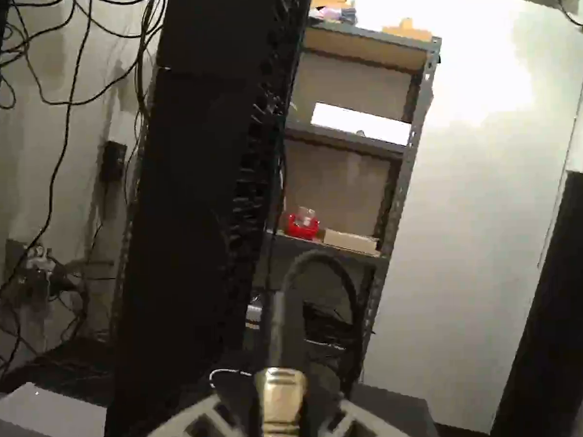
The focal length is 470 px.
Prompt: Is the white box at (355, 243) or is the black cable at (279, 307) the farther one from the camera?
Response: white box

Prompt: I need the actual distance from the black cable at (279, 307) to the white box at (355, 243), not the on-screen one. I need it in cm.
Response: 151.2

